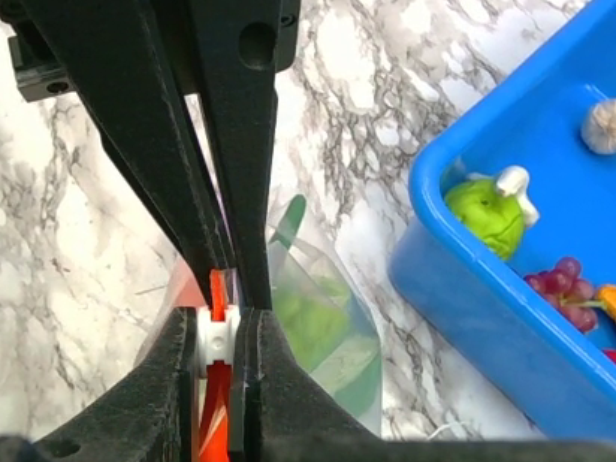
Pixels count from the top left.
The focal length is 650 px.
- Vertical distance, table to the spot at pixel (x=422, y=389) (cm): 0.0
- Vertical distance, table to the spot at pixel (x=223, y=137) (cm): 30.6
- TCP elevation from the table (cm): 27.5
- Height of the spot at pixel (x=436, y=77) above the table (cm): 0.0
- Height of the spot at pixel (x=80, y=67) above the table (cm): 31.7
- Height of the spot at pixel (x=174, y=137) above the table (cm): 30.5
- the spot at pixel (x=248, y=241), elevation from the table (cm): 28.6
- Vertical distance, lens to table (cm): 41.5
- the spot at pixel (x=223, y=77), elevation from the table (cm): 31.6
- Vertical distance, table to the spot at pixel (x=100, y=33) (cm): 32.4
